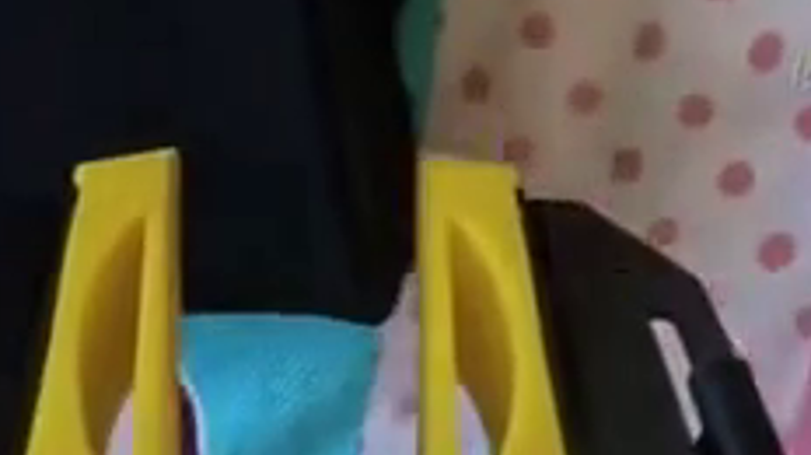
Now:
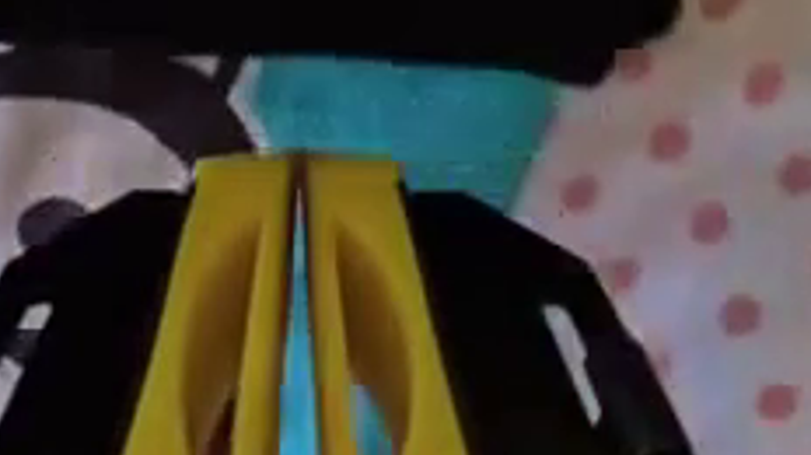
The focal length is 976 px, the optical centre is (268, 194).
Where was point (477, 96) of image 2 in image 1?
[320, 340]
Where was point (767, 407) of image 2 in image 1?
out of view
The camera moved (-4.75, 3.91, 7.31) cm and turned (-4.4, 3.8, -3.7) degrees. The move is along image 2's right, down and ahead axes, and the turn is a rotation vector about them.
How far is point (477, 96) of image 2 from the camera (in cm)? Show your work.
Match in image 1: (320, 340)
Lens distortion: small
With the camera's turn undone = (320, 340) rotated by (4.4, -3.8, 3.7) degrees = (248, 265)
Disparity in x = 248 - 477 = -229 px
Pixels from centre = 248 - 268 = -20 px
Depth = (focal length × move right - pixels from centre × move ahead) / disparity = (976 × (-4.75) - (-20) × 7.31) / (-229) = (-4636 - (-146.2)) / (-229) = -4489.8 / (-229) = 19.6 cm
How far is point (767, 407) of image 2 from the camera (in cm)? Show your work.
Match in image 1: out of view, so can't triangulate
Depth ≈ 17.9 cm
